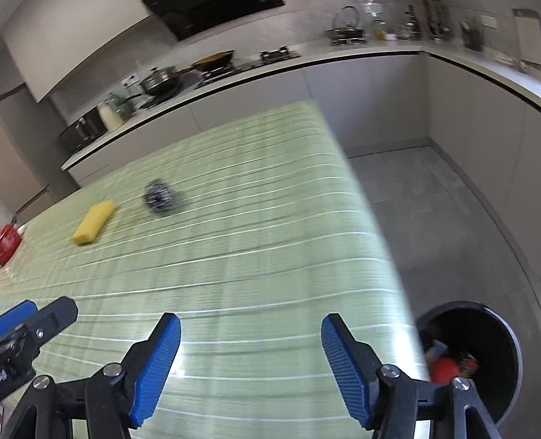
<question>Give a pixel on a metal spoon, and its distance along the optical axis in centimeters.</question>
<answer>I can't spot any metal spoon.</answer>
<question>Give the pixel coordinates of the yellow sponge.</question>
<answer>(93, 221)</answer>
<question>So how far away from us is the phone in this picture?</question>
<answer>I don't see the phone anywhere in the frame.</answer>
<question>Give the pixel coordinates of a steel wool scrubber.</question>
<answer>(157, 196)</answer>
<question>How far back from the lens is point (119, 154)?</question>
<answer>174.1 cm</answer>
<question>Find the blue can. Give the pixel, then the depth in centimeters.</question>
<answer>This image doesn't seem to have a blue can in it.</answer>
